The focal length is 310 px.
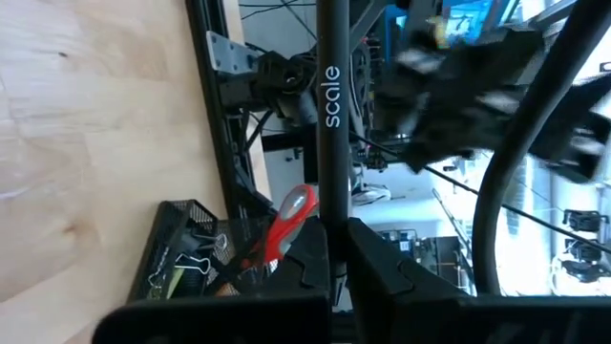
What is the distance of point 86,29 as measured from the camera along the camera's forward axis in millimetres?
253

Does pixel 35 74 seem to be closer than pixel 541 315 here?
No

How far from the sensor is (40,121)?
8.32 inches

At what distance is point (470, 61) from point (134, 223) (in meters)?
0.31

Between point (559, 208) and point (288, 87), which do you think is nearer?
point (288, 87)

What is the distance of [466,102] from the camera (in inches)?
9.21

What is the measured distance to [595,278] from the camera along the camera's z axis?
3075 mm

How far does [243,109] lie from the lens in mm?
434

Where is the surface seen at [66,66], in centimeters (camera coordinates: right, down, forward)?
(-18.4, -8.3, 23.3)

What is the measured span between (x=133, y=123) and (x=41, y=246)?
5.15 inches

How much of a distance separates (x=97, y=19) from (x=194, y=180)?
18.6cm

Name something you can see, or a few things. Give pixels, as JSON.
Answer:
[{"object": "mesh tray", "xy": [177, 252]}]

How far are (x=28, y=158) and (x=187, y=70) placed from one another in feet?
0.73

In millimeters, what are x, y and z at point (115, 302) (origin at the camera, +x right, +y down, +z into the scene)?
(-160, 106, 255)

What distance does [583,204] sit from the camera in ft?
10.38

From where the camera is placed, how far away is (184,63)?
1.257 feet

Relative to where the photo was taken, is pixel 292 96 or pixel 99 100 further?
pixel 292 96

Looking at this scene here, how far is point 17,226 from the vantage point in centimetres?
19.2
